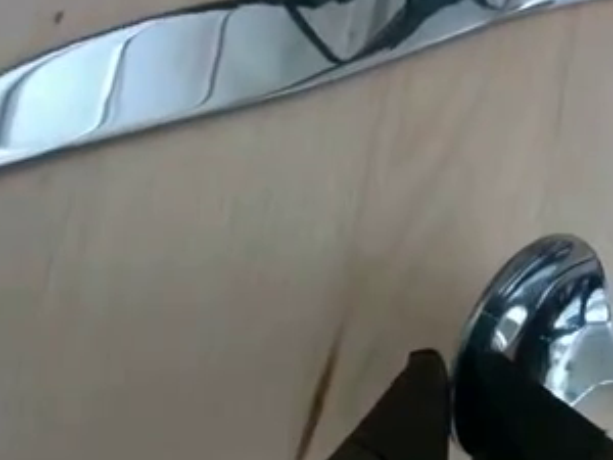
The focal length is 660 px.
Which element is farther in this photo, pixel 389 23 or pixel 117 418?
pixel 389 23

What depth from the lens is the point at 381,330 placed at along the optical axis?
5.34 inches

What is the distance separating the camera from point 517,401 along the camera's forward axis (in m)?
0.080

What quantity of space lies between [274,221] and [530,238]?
0.203 ft

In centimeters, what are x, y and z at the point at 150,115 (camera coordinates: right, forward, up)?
(-2.8, 12.5, 2.1)

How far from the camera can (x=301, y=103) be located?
138mm

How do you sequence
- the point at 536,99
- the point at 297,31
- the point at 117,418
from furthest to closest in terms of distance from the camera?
1. the point at 536,99
2. the point at 297,31
3. the point at 117,418

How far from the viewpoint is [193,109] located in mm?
128

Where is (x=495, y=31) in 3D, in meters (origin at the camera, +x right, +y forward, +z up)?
(0.045, 0.156, 0.047)

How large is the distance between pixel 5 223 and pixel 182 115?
0.118 feet

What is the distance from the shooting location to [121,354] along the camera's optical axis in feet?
0.389

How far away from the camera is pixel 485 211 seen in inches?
5.85

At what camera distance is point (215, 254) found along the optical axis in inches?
5.00

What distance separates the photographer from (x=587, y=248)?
0.491 ft

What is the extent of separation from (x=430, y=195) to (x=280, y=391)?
0.174ft

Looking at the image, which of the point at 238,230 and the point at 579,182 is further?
the point at 579,182

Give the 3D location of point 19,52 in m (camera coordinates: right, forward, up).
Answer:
(-0.049, 0.122, 0.031)

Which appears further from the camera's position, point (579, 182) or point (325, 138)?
point (579, 182)

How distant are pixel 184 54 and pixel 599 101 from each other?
0.104 m

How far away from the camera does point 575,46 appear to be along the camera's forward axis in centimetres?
16.5

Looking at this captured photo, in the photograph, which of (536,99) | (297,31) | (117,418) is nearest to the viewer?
(117,418)

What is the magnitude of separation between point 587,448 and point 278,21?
102 millimetres

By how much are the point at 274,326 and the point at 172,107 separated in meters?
0.045
